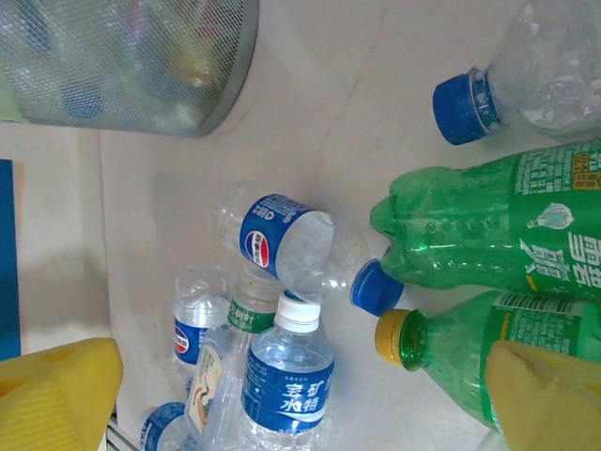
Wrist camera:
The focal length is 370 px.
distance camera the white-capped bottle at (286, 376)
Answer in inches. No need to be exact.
The depth of the white-capped bottle at (286, 376) is 9 in.
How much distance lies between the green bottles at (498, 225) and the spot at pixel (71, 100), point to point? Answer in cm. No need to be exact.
Between the green bottles at (498, 225) and the spot at pixel (71, 100), the distance is 31 cm.
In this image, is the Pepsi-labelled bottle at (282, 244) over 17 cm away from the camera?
yes
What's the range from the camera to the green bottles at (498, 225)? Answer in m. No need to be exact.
Looking through the camera, the green bottles at (498, 225) is about 0.14 m away.
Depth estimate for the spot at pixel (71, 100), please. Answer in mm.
The camera sees the spot at pixel (71, 100) at a depth of 283 mm.
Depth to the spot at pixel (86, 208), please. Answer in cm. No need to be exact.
The camera is separated from the spot at pixel (86, 208) by 72 cm.
